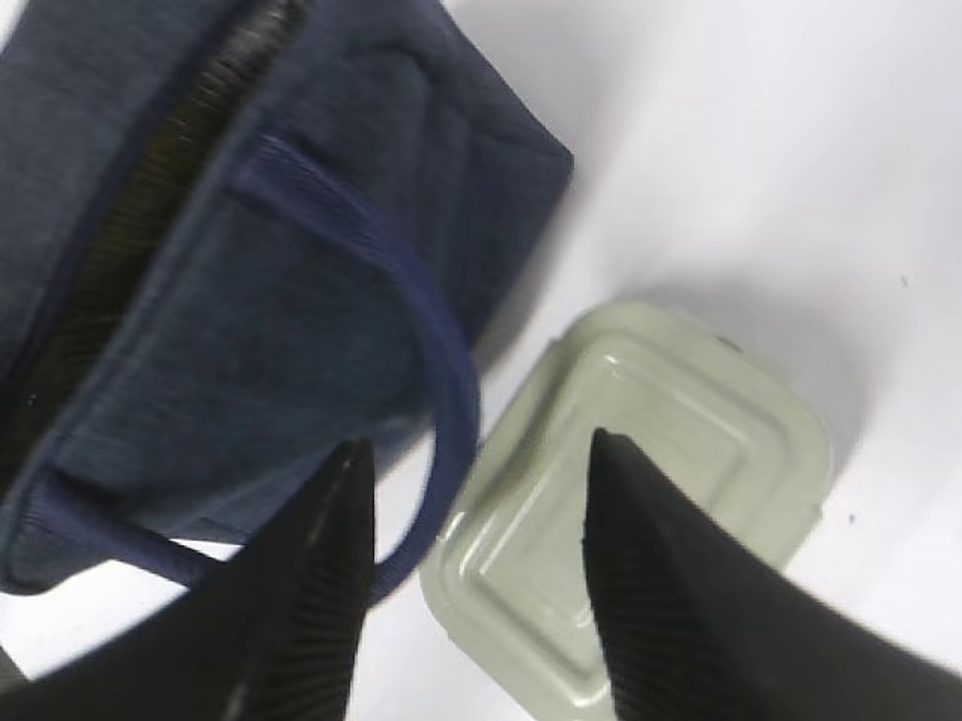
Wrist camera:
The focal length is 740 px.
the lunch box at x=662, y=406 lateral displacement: right 0.07 metres
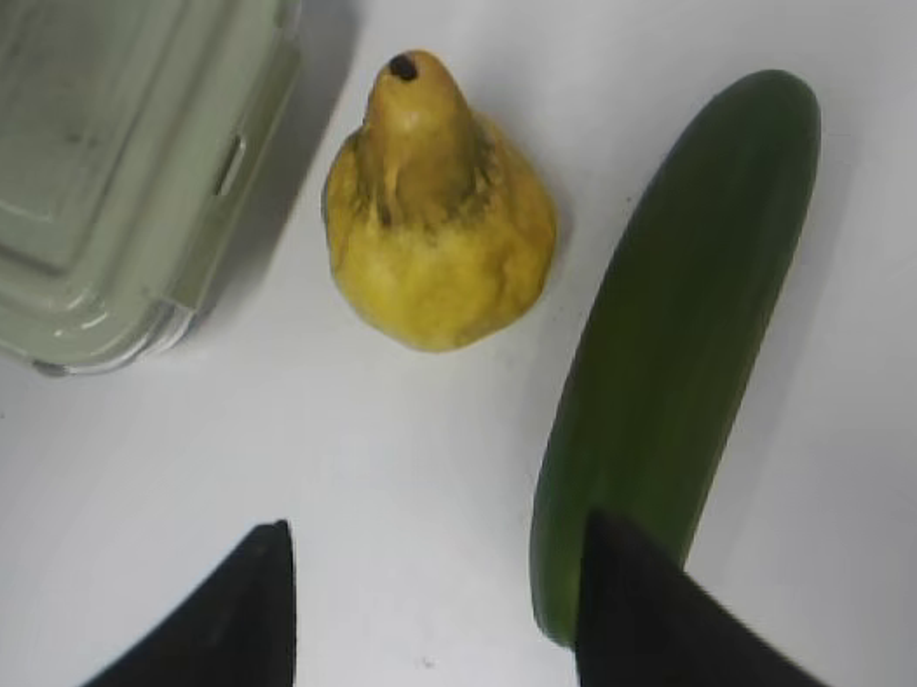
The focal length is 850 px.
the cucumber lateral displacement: right 0.07 metres
